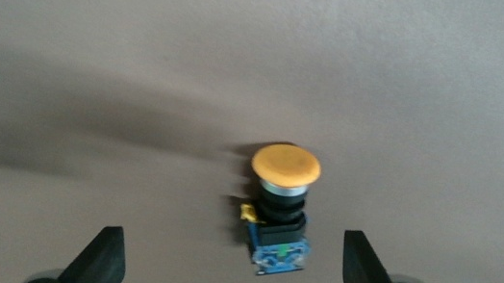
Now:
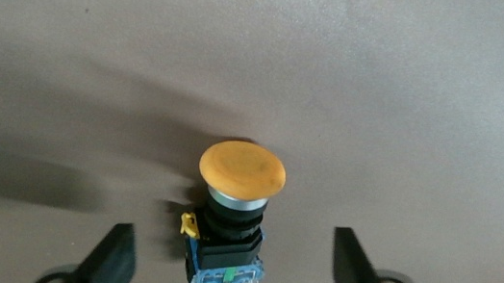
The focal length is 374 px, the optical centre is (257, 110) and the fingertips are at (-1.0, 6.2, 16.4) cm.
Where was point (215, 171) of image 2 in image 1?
[265, 168]
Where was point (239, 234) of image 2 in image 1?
[287, 216]
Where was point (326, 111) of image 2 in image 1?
[350, 115]
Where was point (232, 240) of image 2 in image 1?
[282, 221]
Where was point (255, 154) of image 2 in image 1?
[295, 153]
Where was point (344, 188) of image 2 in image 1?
[374, 178]
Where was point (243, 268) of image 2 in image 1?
[293, 245]
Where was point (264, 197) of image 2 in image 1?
[304, 185]
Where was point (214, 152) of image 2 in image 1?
[262, 154]
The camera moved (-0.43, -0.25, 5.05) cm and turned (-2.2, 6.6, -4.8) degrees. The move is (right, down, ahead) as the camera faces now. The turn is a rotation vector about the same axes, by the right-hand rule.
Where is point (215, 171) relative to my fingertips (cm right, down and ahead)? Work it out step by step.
Match in image 1: (265, 168)
Lens distortion: small
With the camera's turn undone = (265, 168) rotated by (2.2, -6.6, 4.8) degrees = (218, 152)
Disparity in y = 152 - 171 = -19 px
Pixels from centre = 152 - 110 = 42 px
Depth = (focal length × move down - pixels from centre × move ahead) / disparity = (374 × (-0.25) - 42 × 5.05) / (-19) = (-93.5 - 212.1) / (-19) = -305.6 / (-19) = 16.1 cm
Right of the camera = (x - centre x) × depth / focal length = (215 - 257) × 16.1 / 374 = -1.8 cm
Down from the camera = (y - centre y) × depth / focal length = (171 - 110) × 16.1 / 374 = 2.6 cm
Offset = (right, down, depth) - fingertips = (-1.8, 2.6, 16.1) - (-1.0, 6.2, 16.4) = (-0.8, -3.6, -0.3) cm
Between the fingers? no
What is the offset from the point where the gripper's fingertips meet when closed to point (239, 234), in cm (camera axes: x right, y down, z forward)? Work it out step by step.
Match in image 1: (287, 216)
Lens distortion: small
With the camera's turn undone = (287, 216) rotated by (2.2, -6.6, 4.8) degrees = (236, 201)
Disparity in y = 201 - 234 = -33 px
Pixels from centre = 201 - 110 = 91 px
Depth = (focal length × move down - pixels from centre × move ahead) / disparity = (374 × (-0.25) - 91 × 5.05) / (-33) = (-93.5 - 459.55) / (-33) = -553.05 / (-33) = 16.8 cm
Right of the camera = (x - centre x) × depth / focal length = (239 - 257) × 16.8 / 374 = -0.8 cm
Down from the camera = (y - centre y) × depth / focal length = (234 - 110) × 16.8 / 374 = 5.6 cm
Offset = (right, down, depth) - fingertips = (-0.8, 5.6, 16.8) - (-1.0, 6.2, 16.4) = (0.2, -0.6, 0.4) cm
Between the fingers? yes
